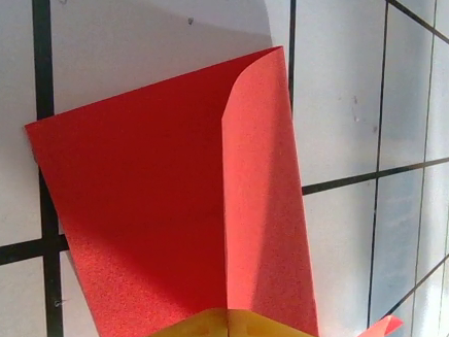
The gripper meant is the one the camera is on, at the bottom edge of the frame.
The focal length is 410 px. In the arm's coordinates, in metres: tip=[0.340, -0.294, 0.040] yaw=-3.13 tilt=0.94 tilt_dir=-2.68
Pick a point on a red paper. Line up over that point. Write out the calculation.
Red paper: at (158, 200)
Going straight down, the gripper lands at: (142, 299)
Error right in the picture ≈ 0.005 m
Error up in the picture ≈ 0.027 m
Picture right, in the arm's axes = (cos(yaw), sin(yaw)) = (cos(-3.13), sin(-3.13)) = (-1.000, -0.012)
Picture up, in the arm's axes = (-sin(yaw), cos(yaw)) = (0.012, -1.000)
Move = error right * picture right + error up * picture up = 0.005 * (-1.000, -0.012) + 0.027 * (0.012, -1.000) = (-0.005, -0.027) m
Target = tip + move = (0.340, -0.294) + (-0.005, -0.027) = (0.335, -0.321) m
Distance to move = sqrt((-0.005)^2 + (-0.027)^2) = 0.027 m
Already lined up (within 0.02 m)? 0.027 >= 0.02, so no
